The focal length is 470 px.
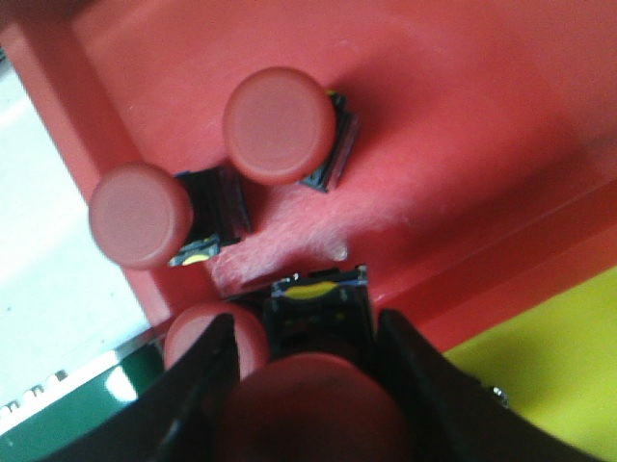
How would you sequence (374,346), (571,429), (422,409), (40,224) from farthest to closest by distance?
(40,224), (571,429), (374,346), (422,409)

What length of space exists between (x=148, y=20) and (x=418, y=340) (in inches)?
8.70

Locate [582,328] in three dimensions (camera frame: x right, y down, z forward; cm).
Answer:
(12.2, 4.8, 21.0)

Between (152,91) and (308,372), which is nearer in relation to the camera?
(308,372)

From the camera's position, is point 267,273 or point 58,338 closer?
point 267,273

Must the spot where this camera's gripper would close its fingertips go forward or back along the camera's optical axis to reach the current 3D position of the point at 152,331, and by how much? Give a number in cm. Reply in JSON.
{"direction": "forward", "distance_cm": 7.6}

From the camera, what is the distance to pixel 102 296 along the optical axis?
26.1cm

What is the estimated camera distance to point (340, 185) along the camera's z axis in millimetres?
228

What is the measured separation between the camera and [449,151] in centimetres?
21.7

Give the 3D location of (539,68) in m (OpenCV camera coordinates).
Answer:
(0.101, -0.066, 0.208)

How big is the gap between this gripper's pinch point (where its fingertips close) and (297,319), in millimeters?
9

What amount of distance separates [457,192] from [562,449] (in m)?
0.16

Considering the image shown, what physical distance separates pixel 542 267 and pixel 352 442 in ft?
0.44

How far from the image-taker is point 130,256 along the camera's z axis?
0.17 metres

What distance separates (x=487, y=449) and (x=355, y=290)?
5.9 centimetres

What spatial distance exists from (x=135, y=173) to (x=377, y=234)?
0.11m

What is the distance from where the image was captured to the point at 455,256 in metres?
0.22

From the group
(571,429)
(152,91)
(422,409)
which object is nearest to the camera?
(422,409)

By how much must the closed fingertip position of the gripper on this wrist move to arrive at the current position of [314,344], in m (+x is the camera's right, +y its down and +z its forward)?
(-0.001, -0.004, -0.009)

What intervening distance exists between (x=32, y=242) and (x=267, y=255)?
138 millimetres

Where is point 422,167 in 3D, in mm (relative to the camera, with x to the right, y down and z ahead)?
(54, -24, 220)

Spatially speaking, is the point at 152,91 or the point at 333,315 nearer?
the point at 333,315

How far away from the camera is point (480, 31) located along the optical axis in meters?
0.21

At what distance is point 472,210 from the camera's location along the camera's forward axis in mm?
216

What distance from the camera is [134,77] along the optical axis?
0.818 ft

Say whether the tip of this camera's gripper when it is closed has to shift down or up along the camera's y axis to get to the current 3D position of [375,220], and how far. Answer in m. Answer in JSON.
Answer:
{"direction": "up", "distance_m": 0.032}

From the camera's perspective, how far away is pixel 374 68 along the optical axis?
222 millimetres
